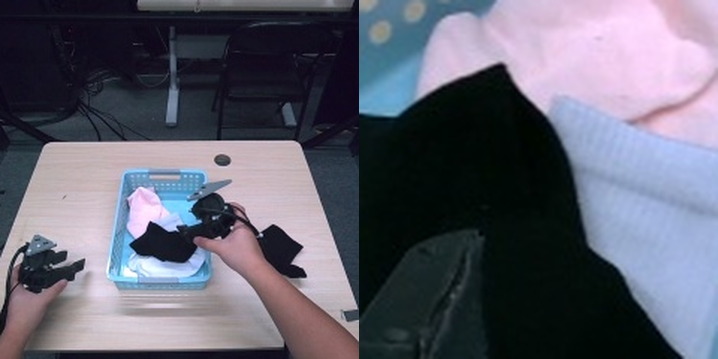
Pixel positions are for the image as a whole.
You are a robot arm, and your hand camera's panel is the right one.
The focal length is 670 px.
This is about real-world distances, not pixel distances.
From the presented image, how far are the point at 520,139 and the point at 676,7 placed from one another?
9.6 centimetres

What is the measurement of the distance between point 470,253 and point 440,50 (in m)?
0.163

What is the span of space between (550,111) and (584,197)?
28mm

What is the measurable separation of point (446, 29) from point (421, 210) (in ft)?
0.305

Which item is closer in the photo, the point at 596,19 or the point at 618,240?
the point at 618,240

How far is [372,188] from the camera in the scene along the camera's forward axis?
17.7 centimetres

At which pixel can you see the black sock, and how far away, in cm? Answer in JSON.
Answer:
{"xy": [541, 332], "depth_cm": 17.2}

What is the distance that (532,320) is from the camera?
0.173 meters

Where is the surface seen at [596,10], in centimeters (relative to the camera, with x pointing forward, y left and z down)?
(25.8, -2.2, -6.3)

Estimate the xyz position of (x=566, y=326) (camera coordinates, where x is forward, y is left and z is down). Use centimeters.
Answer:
(17.3, -0.7, 3.9)

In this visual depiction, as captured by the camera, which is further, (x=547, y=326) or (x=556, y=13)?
(x=556, y=13)

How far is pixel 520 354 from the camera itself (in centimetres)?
17.0

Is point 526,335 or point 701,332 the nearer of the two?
point 526,335

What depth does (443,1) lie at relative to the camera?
0.837ft

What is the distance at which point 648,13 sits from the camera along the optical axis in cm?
25.7

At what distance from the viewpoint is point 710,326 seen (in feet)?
0.633

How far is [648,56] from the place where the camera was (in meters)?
0.249

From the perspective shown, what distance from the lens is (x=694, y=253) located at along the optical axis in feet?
0.657
